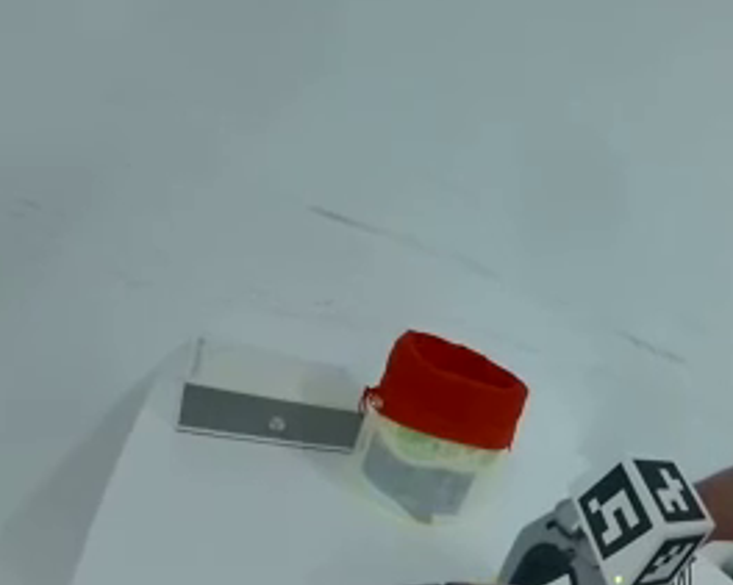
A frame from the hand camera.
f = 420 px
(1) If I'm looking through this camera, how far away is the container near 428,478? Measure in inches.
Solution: 16.8
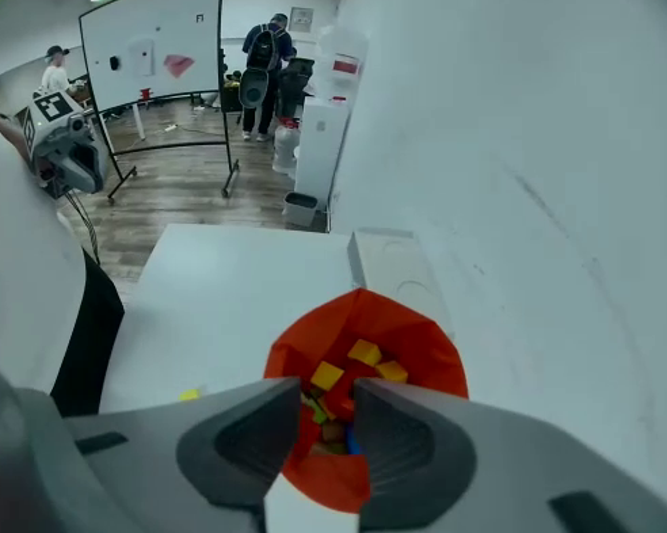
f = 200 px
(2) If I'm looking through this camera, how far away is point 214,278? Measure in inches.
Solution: 14.2
